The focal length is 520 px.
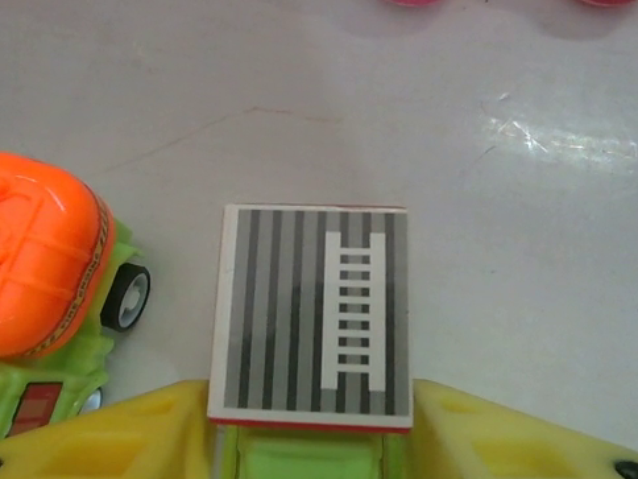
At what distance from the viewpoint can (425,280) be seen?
0.344 feet

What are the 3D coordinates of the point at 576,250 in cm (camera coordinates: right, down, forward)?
(5.2, 0.2, 10.6)

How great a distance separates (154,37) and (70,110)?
2.6 cm

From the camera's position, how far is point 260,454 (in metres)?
0.079

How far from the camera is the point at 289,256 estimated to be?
7.6cm

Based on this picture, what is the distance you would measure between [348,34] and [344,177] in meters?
0.036

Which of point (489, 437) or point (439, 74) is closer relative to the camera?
point (489, 437)

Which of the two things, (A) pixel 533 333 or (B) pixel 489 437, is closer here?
(B) pixel 489 437

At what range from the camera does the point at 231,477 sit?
0.280 ft

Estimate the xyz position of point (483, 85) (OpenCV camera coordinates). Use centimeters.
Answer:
(3.7, -3.4, 11.6)

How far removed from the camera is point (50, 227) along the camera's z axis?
73mm

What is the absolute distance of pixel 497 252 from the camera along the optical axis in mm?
106

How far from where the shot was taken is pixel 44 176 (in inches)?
2.95

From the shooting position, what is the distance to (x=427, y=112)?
0.374 feet

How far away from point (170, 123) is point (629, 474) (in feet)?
0.335

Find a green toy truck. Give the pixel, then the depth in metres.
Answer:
[306, 475], 0.079 metres
